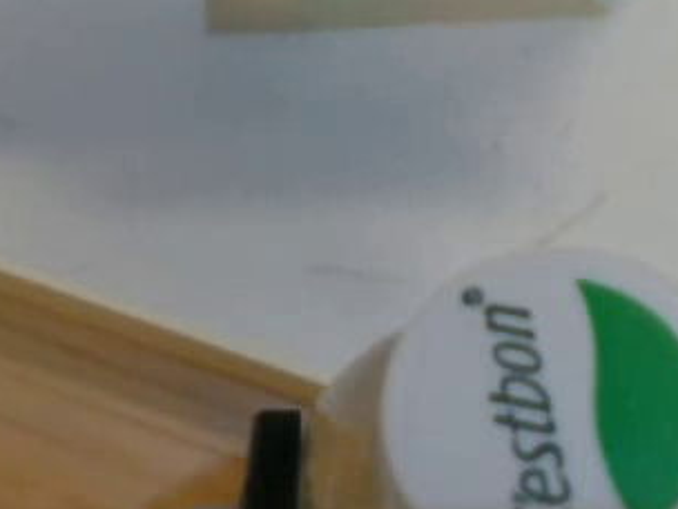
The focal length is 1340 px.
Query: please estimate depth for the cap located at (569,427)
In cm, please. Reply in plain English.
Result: About 14.2 cm.
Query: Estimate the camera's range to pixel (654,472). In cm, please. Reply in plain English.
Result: 14.0 cm or so.
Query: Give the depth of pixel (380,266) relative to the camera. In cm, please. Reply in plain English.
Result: It's roughly 33.3 cm from the lens.
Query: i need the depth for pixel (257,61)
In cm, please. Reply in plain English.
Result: 34.6 cm.
